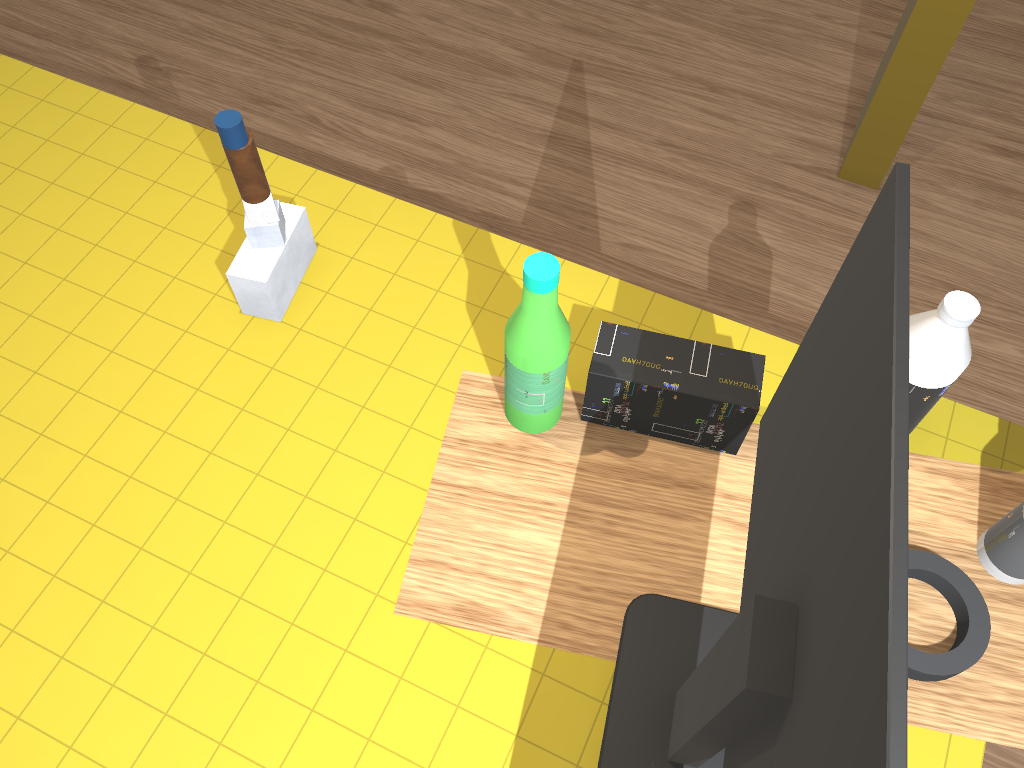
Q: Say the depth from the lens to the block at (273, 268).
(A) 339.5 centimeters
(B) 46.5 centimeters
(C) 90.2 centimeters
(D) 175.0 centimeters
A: C
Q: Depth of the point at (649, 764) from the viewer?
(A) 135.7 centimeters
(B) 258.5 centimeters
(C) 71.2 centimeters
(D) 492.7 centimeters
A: C
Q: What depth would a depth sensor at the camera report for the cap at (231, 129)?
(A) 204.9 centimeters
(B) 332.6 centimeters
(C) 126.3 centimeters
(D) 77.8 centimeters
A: D
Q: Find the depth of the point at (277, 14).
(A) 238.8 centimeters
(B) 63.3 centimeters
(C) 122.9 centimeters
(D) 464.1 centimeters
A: A
